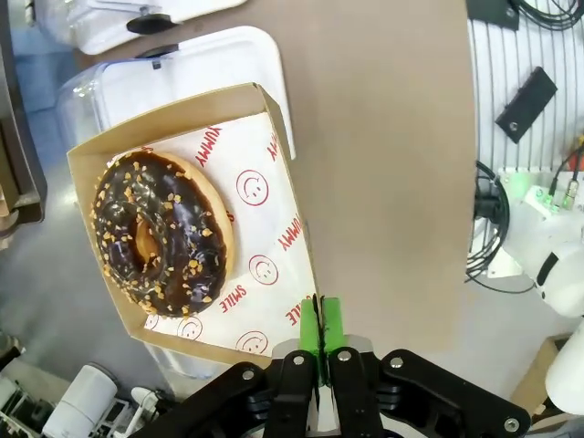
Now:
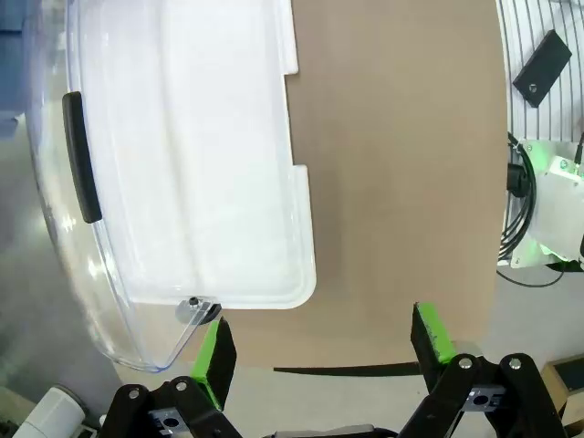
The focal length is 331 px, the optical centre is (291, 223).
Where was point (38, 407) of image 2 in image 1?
[73, 385]
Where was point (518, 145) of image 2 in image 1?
[495, 179]
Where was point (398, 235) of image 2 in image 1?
[379, 269]
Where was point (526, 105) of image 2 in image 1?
[508, 140]
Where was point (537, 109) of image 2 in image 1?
[517, 144]
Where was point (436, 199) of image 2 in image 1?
[409, 243]
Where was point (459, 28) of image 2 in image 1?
[436, 104]
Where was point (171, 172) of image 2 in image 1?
hidden
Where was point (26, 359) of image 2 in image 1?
[58, 339]
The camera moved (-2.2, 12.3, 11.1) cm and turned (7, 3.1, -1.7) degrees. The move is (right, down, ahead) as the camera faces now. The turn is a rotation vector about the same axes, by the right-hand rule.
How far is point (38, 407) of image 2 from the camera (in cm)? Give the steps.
Match in image 1: (73, 385)
Lens distortion: too large to triangulate
Depth by eye ≈ 186.2 cm
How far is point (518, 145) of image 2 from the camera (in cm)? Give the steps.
Match in image 1: (495, 179)
Lens distortion: too large to triangulate
Depth by eye ≈ 44.3 cm
